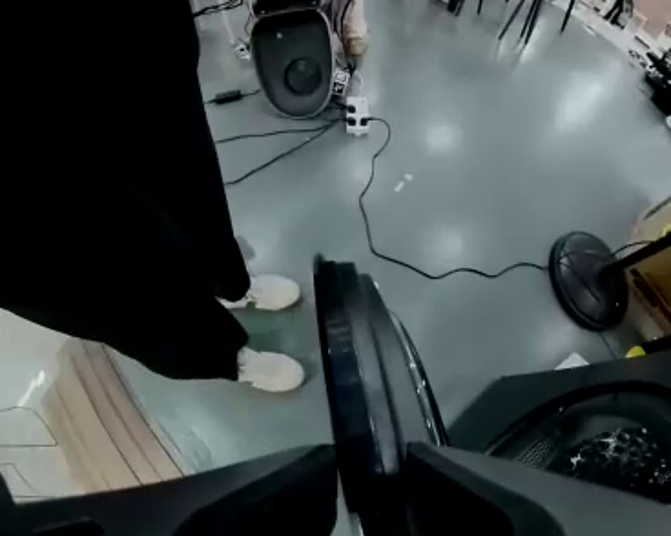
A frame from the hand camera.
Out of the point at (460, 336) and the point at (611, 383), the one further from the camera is the point at (460, 336).
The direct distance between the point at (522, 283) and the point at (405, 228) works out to 461 mm.
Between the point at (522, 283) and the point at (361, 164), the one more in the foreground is the point at (522, 283).
